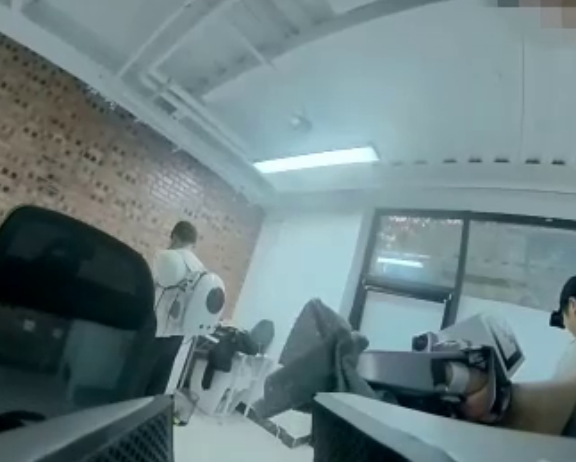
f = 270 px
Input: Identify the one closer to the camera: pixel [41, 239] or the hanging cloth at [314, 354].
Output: The hanging cloth at [314, 354].
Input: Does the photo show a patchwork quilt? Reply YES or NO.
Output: NO.
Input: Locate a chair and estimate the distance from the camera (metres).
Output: [32, 300], 0.32 m
